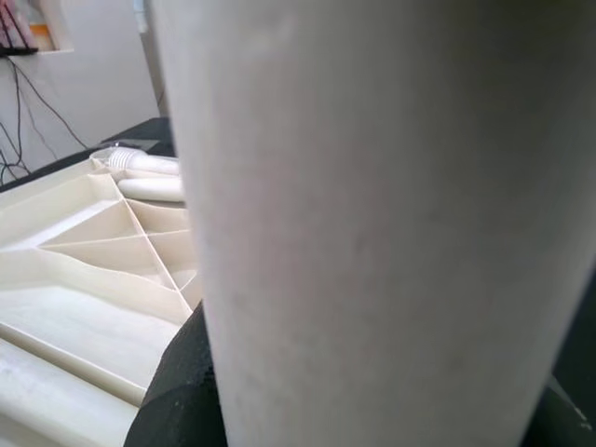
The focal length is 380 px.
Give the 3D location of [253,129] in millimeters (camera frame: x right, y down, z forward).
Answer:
(-5, -11, 48)

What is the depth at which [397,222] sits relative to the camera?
47 millimetres

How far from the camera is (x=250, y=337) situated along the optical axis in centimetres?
6.1

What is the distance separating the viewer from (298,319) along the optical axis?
5.7 cm

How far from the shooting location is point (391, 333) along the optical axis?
2.11 inches

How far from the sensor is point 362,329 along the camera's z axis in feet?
0.18

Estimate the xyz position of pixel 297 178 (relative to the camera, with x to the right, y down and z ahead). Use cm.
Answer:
(0.0, -0.5, 4.9)

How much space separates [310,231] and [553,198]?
0.03 metres

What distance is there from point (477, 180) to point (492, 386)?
3.4 cm

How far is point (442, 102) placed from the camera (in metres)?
0.04

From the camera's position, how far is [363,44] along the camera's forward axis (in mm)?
42

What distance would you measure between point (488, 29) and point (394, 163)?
0.02 metres

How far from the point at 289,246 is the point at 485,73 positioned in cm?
3.2

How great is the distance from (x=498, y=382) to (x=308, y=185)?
42mm

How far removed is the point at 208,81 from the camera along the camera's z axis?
0.161 feet

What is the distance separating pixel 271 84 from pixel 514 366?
5.4cm

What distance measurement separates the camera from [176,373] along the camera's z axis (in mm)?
62

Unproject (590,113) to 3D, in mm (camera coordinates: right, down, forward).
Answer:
(34, -12, 44)
